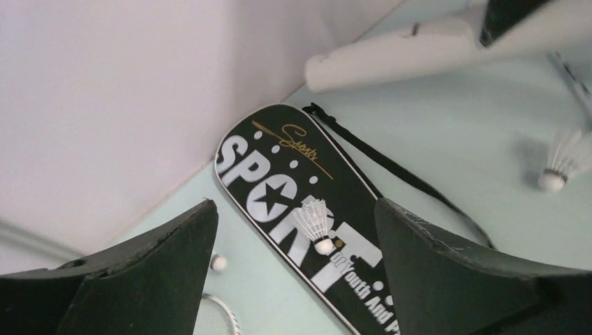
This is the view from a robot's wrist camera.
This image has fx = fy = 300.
Input: Which direction, left or right from the camera's perspective, does the white shuttlecock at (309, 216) travel if someone pushes it directly away from the long white tube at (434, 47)?
Output: Left
Input: Want the long white tube closer to the image centre? Push it from which side, right or left?
Output: Right
